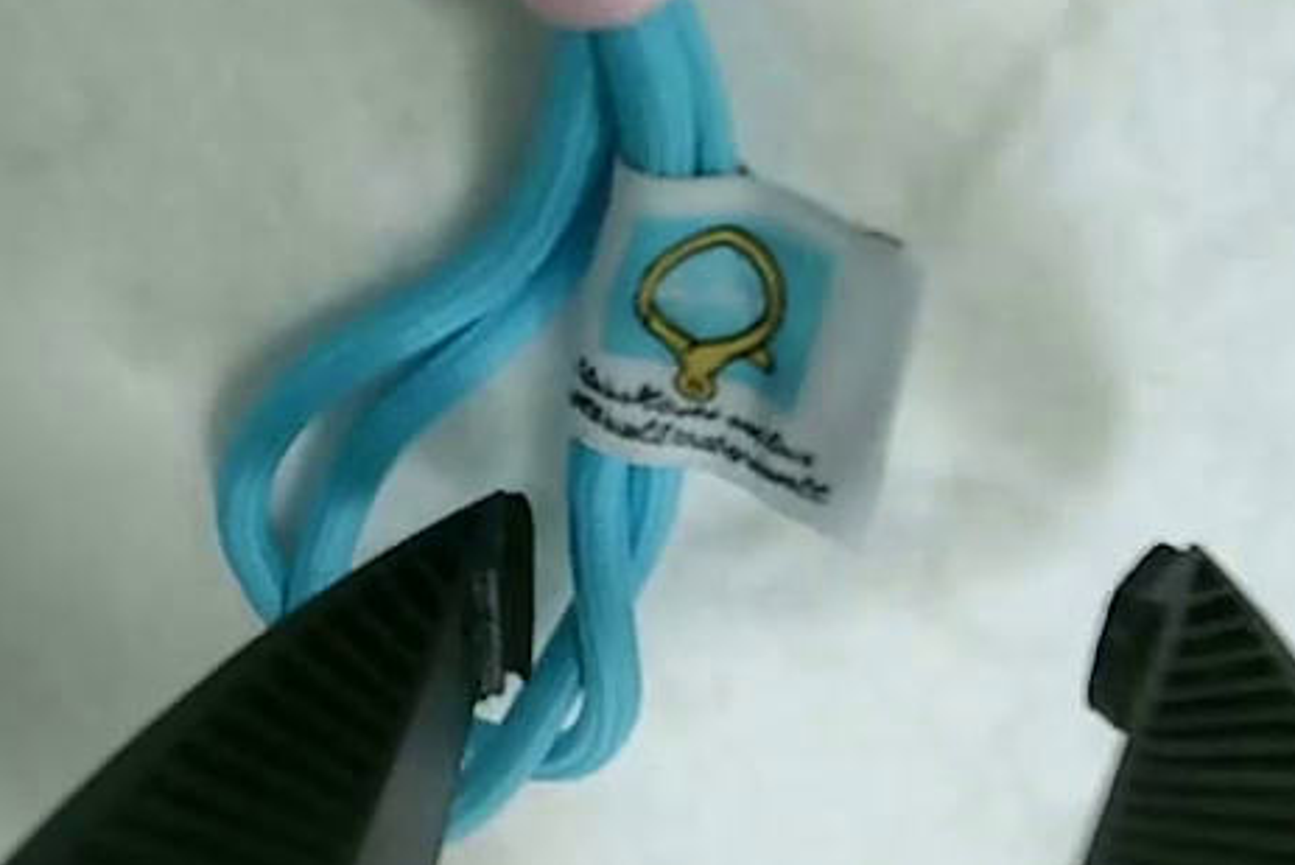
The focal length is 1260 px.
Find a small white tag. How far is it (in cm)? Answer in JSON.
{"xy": [734, 401], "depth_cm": 14.0}
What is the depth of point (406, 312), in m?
0.147
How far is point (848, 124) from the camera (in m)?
0.137
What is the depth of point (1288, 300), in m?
0.144
